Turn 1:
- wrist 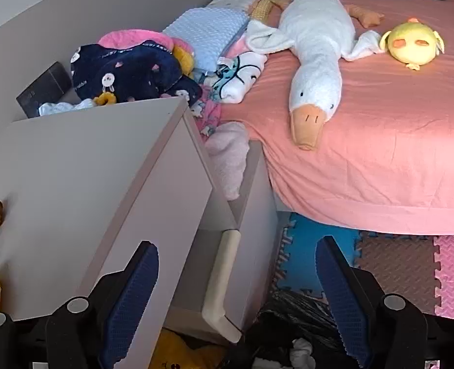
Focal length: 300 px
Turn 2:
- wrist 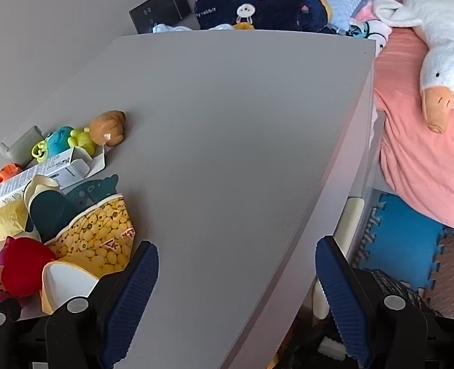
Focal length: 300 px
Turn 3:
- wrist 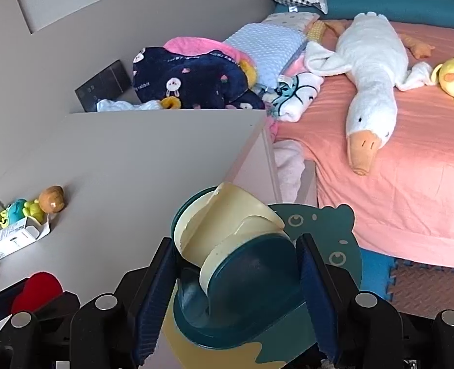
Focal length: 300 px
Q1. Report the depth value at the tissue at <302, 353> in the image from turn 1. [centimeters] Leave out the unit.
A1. 72.0

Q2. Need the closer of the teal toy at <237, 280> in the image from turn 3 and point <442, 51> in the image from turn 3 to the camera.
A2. teal toy at <237, 280> in the image from turn 3

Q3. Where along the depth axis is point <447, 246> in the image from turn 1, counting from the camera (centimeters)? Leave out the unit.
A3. 81.3

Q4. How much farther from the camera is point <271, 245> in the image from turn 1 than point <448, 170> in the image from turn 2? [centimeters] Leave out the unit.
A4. 30.2

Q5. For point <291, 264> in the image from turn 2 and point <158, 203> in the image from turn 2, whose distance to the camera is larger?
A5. point <158, 203> in the image from turn 2

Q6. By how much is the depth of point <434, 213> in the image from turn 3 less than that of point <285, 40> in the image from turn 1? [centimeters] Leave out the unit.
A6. 20.4

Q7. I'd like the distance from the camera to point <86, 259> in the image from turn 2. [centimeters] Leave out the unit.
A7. 18.4

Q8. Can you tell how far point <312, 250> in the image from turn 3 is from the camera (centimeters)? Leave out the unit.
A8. 10.1

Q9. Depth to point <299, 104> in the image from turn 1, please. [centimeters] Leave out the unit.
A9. 68.1

